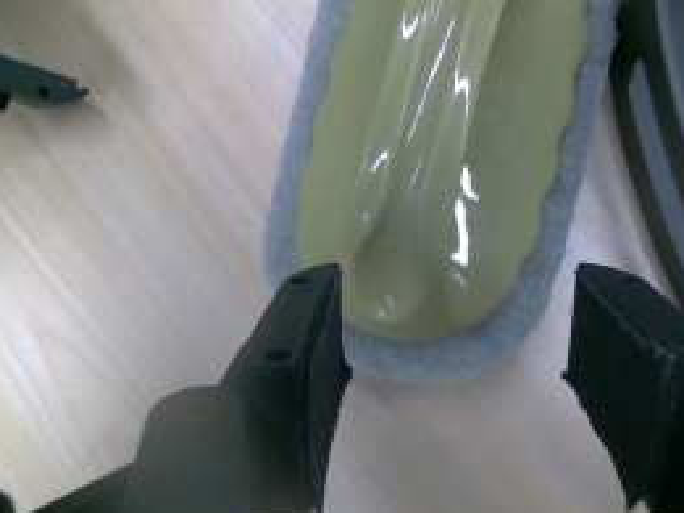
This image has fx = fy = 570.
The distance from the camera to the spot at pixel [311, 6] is 183 millimetres.
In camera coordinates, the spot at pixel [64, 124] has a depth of 197 millimetres.
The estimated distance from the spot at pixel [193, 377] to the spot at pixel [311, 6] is 121 millimetres.
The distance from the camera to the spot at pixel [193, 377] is 182 millimetres.
